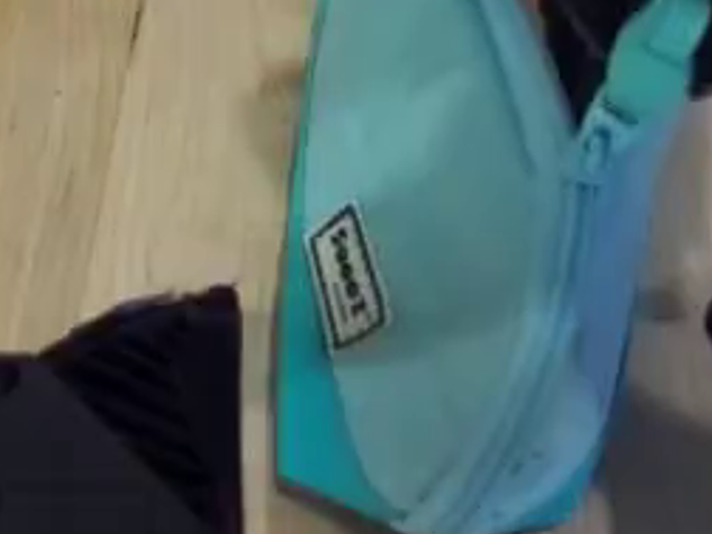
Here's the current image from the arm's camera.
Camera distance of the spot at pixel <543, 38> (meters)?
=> Roughly 0.223 m
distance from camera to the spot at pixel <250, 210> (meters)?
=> Roughly 0.311 m
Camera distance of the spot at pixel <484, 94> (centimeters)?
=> Roughly 21.7 cm
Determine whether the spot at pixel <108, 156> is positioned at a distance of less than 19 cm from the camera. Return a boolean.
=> False
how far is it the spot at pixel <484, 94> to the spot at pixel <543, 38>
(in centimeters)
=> Roughly 1.9 cm
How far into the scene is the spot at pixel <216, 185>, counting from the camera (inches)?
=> Roughly 12.4 in
